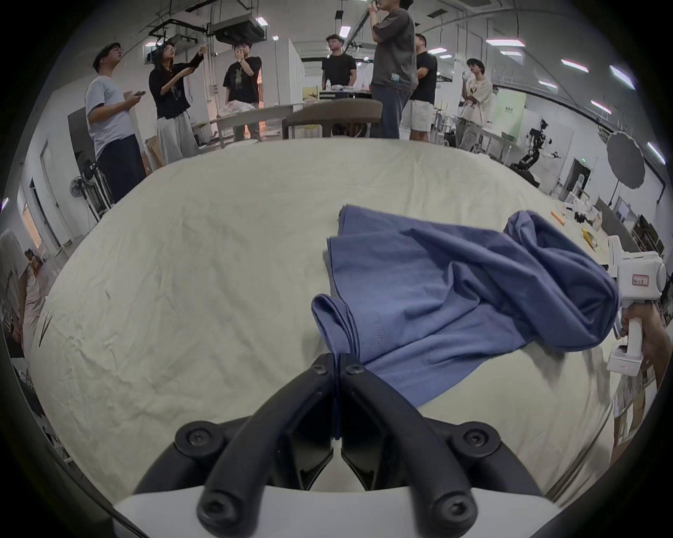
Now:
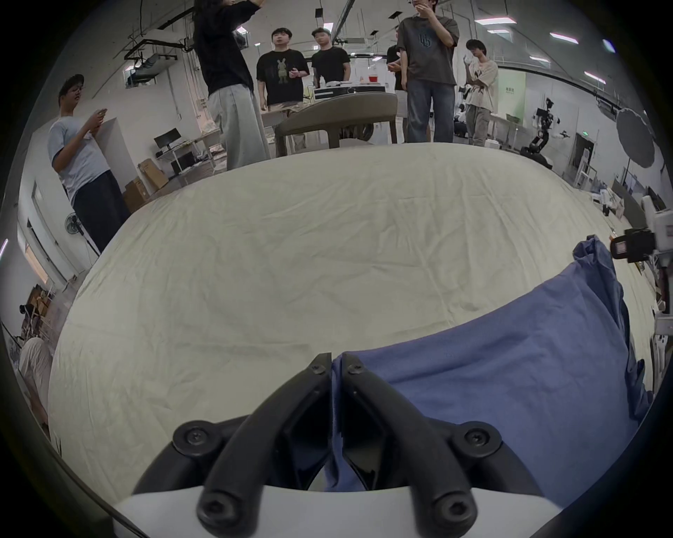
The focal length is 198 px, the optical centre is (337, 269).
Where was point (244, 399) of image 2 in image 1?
[259, 208]
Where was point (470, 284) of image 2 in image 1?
[378, 185]
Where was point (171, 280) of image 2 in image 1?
[216, 184]
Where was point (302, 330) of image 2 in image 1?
[292, 190]
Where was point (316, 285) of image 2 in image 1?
[301, 180]
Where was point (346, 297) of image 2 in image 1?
[314, 183]
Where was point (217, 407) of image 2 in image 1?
[242, 212]
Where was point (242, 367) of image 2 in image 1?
[260, 200]
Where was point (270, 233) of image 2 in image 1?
[280, 167]
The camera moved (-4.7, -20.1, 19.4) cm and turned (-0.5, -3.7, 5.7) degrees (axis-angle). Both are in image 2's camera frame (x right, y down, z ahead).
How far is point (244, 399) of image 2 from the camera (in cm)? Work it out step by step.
Same point in image 1: (259, 208)
Lens distortion: too large to triangulate
Estimated depth ~ 12.8 cm
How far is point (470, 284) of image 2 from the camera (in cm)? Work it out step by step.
Same point in image 1: (378, 185)
Lens distortion: too large to triangulate
Estimated depth ~ 17.8 cm
